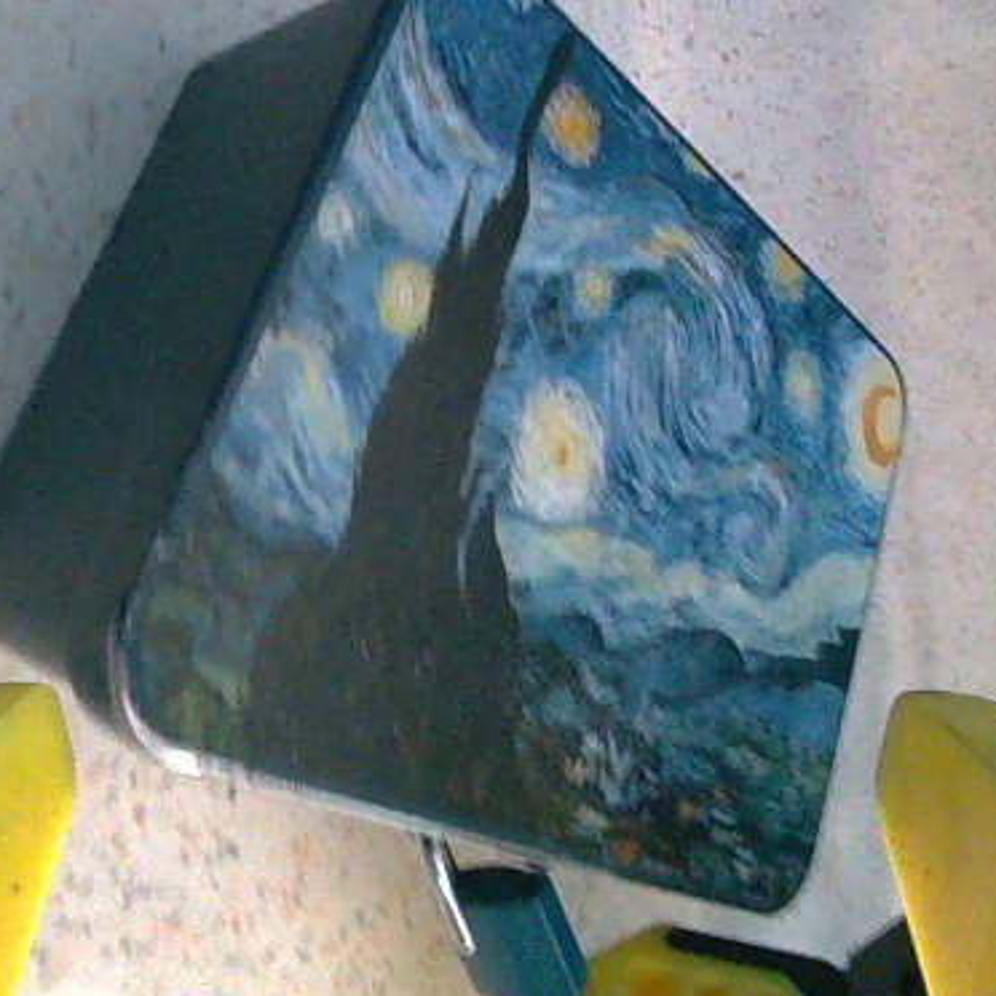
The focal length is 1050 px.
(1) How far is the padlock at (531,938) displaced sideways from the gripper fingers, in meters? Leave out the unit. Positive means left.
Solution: -0.012
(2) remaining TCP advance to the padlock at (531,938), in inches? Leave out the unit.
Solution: 2.4
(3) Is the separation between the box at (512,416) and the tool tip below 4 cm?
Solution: no
